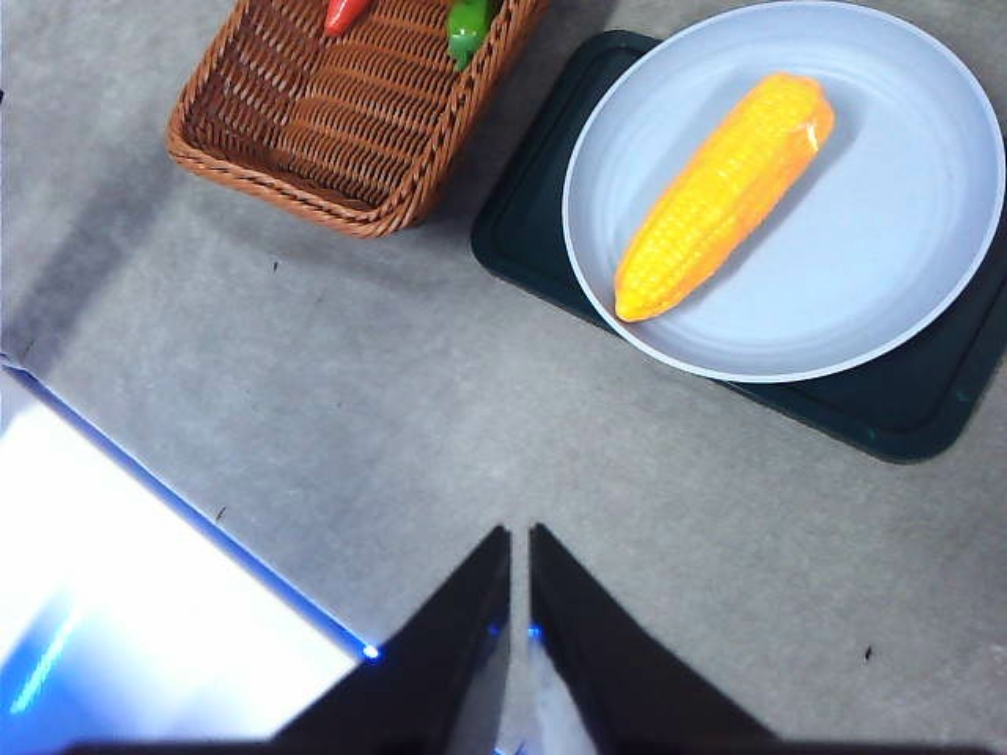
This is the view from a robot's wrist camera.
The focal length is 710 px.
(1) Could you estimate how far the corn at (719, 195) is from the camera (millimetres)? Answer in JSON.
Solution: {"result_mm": 327}
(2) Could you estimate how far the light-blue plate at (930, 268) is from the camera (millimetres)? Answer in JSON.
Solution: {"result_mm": 322}
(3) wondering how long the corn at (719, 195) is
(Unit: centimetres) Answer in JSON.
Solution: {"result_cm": 13.8}
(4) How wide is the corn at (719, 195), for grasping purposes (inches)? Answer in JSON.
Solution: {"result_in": 1.7}
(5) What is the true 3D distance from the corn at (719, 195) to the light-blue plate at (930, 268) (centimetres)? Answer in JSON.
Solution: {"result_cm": 10.0}
